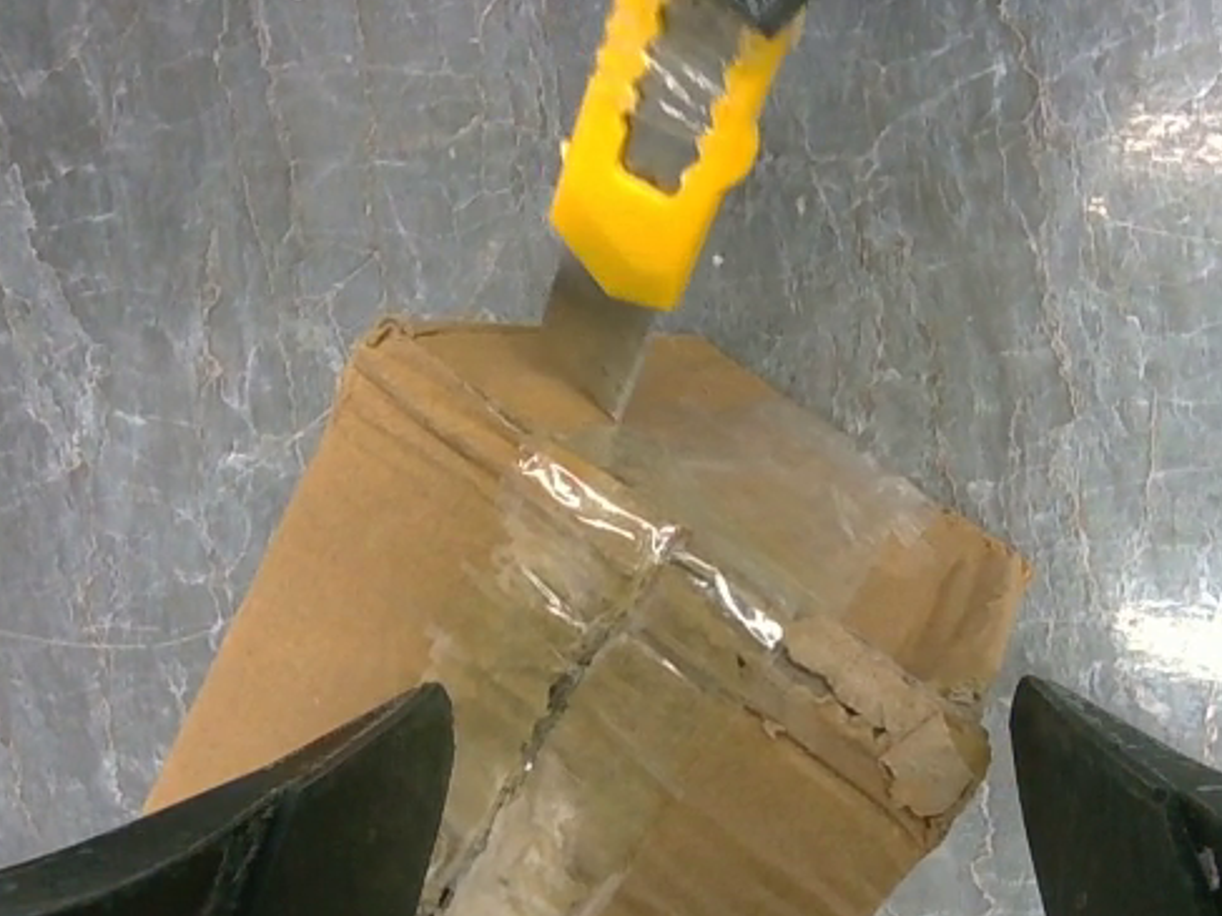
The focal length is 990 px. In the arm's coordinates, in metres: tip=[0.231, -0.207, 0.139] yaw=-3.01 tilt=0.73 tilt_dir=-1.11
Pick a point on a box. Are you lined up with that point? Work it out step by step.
Box: pixel (711, 638)
Going straight down, the gripper lands at: (728, 704)
Offset right in the image ≈ 0.001 m
Offset up in the image ≈ 0.014 m
Image right, in the arm's axes = (cos(yaw), sin(yaw)) = (cos(-3.01), sin(-3.01)) = (-0.991, -0.131)
Image up, in the arm's axes = (-sin(yaw), cos(yaw)) = (0.131, -0.991)
Move = offset right * image right + offset up * image up = 0.001 * (-0.991, -0.131) + 0.014 * (0.131, -0.991) = (0.001, -0.014) m
New position = tip + move = (0.231, -0.207) + (0.001, -0.014) = (0.232, -0.221) m
Length of the move = sqrt(0.001^2 + (-0.014)^2) = 0.014 m
Lined up (within 0.02 m)? 0.014 < 0.02, so yes
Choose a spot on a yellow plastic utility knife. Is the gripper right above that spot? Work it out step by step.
Yellow plastic utility knife: pixel (693, 43)
Going straight down, the gripper lands at: (728, 704)
Offset right in the image ≈ -0.001 m
Offset up in the image ≈ 0.090 m
Image right, in the arm's axes = (cos(yaw), sin(yaw)) = (cos(-3.01), sin(-3.01)) = (-0.991, -0.131)
Image up, in the arm's axes = (-sin(yaw), cos(yaw)) = (0.131, -0.991)
Move = offset right * image right + offset up * image up = -0.001 * (-0.991, -0.131) + 0.090 * (0.131, -0.991) = (0.013, -0.089) m
New position = tip + move = (0.231, -0.207) + (0.013, -0.089) = (0.244, -0.296) m
Length of the move = sqrt(0.013^2 + (-0.089)^2) = 0.090 m
Lined up (within 0.02 m)? 0.090 >= 0.02, so no
